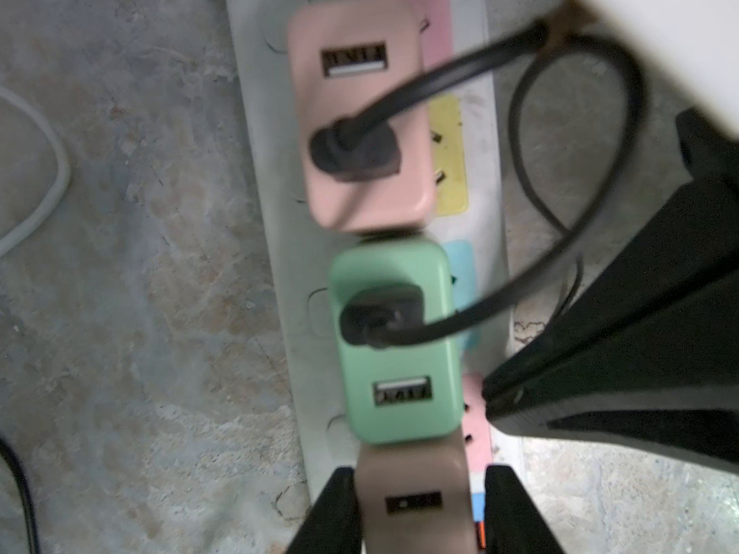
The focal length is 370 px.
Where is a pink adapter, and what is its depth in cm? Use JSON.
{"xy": [354, 53], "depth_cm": 7.3}
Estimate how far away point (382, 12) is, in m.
0.073
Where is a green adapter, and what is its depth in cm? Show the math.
Position in the image: (387, 278)
Endpoints: (385, 240), (407, 440)
Size in the image = √((407 - 385)² + (440 - 240)²) = 201 px
Actual size ≈ 4.0 cm
Distance from the camera = focal length · actual size / size in the image = 370 · 4.0 / 201 = 7.4 cm
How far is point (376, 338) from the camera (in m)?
0.070
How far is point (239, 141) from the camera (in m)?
0.143
